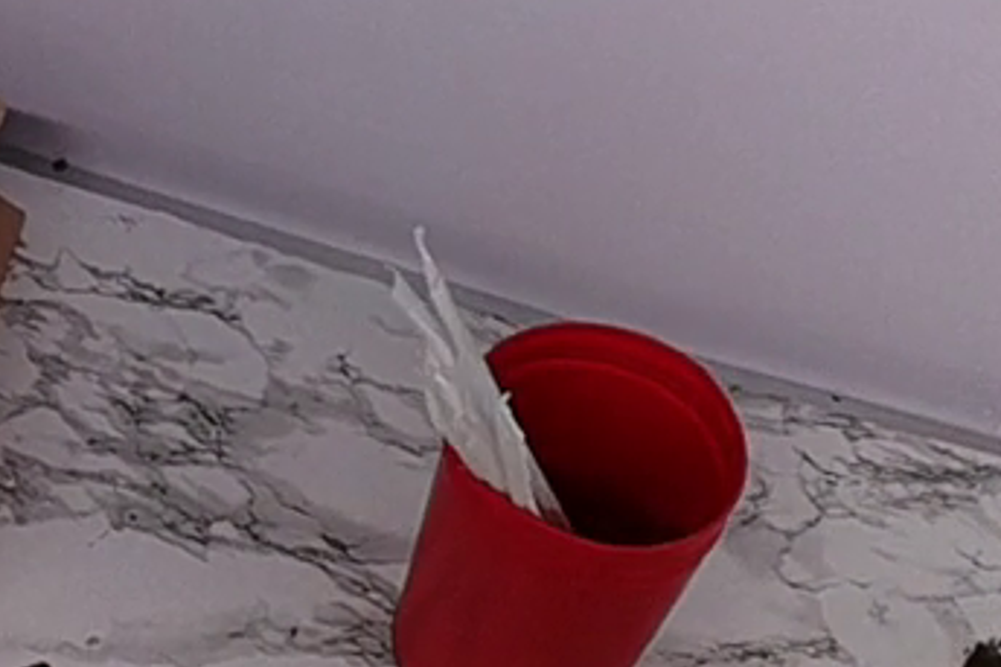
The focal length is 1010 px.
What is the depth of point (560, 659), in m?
0.339
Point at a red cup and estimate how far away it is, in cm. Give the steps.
Location: (528, 621)
Opposite edges: (434, 478), (679, 593)
Size in pixels = √((679 − 434)² + (593 − 478)²) = 271 px
True size ≈ 9.3 cm
Depth = focal length × true size / size in pixels = 1010 × 9.3 / 271 = 34.7 cm
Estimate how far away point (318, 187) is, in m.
0.619
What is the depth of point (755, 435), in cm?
56.9
